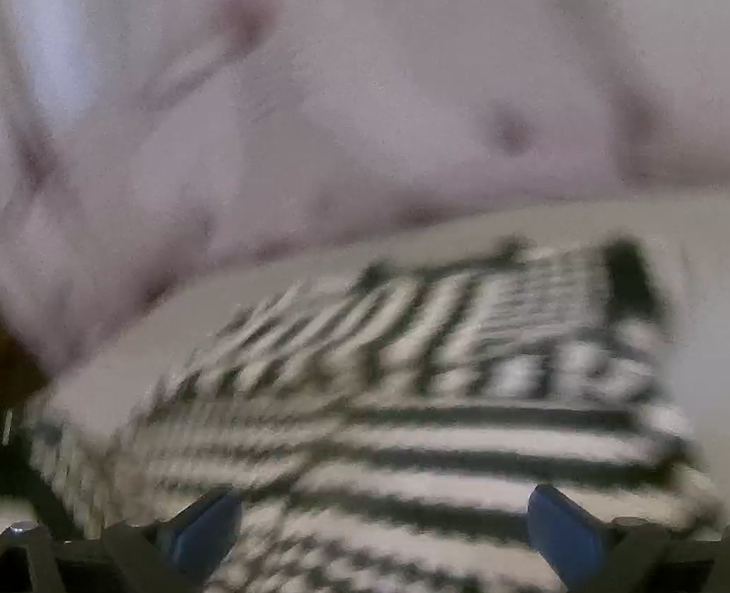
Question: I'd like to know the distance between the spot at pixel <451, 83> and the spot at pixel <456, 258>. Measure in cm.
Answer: Approximately 21.6 cm

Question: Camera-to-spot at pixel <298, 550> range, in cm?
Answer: Approximately 23.5 cm

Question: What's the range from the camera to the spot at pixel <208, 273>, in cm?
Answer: Approximately 90.2 cm

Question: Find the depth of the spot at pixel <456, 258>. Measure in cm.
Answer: Approximately 54.0 cm

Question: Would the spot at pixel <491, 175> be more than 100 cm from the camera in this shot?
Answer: No

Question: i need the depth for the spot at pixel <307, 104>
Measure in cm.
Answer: Approximately 63.3 cm

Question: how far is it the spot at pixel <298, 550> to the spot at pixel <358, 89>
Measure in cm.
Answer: Approximately 53.1 cm

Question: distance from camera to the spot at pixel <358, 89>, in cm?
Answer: Approximately 60.9 cm

